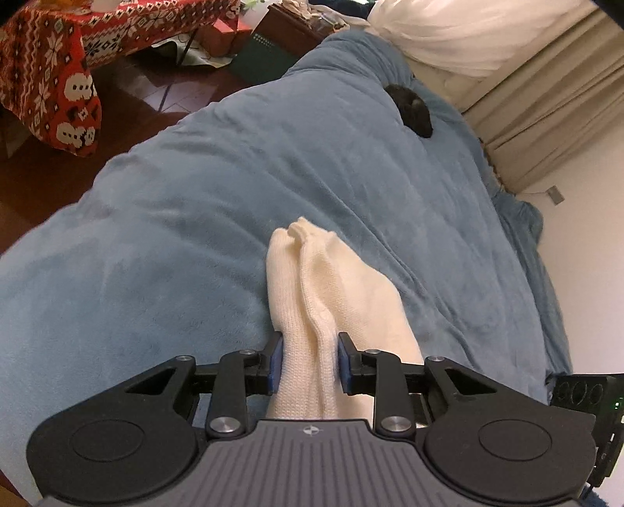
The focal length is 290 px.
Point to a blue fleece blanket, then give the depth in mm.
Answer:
(194, 194), 232 mm

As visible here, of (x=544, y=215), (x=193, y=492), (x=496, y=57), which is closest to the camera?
(x=193, y=492)

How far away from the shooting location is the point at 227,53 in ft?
4.539

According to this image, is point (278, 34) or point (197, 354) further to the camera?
point (278, 34)

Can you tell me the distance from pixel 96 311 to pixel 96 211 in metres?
0.121

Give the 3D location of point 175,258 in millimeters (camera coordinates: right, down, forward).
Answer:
(-93, -9, 185)

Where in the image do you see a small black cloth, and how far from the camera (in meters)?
(411, 111), 1.038 meters

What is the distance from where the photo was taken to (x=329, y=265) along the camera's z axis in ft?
0.581

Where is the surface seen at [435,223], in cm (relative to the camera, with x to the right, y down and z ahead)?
(27.3, -10.6, 59.6)

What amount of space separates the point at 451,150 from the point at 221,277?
124.3cm

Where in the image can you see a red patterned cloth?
(51,70)

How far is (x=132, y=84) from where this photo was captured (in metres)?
1.068

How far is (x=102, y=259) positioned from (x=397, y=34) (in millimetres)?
1922

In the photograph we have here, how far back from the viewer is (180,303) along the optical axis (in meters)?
0.166

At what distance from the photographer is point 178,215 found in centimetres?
21.1

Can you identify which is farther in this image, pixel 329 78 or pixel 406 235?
pixel 329 78

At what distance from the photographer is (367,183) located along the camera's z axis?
0.448m

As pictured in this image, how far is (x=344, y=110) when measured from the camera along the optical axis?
22.33 inches

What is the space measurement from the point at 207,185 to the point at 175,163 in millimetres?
60

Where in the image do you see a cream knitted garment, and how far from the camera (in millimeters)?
(332, 281), 174 millimeters

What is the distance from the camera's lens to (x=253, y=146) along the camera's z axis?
333 mm
